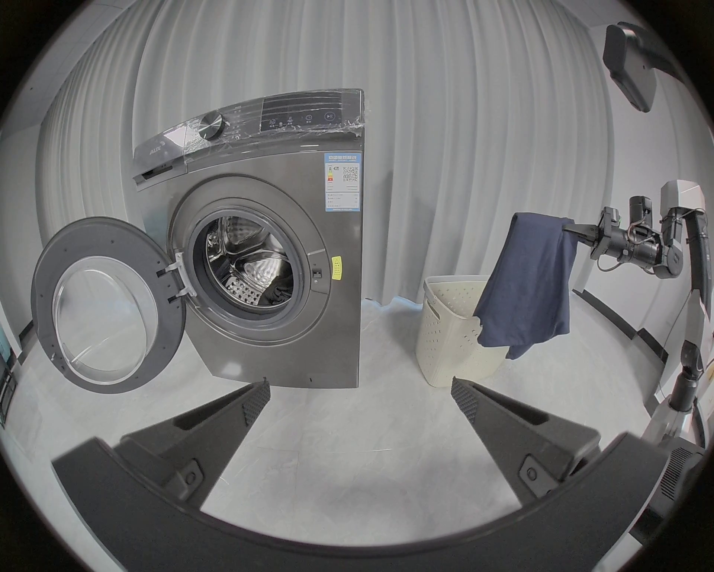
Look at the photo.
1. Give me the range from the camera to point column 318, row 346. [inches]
Somewhere near 20.9 inches.
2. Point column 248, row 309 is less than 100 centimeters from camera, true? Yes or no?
Yes
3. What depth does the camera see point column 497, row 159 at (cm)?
Around 75.9 centimeters.
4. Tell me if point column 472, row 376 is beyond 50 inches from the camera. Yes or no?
No
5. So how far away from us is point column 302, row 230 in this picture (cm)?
Around 38.5 centimeters.
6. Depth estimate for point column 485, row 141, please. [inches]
About 27.9 inches from the camera.
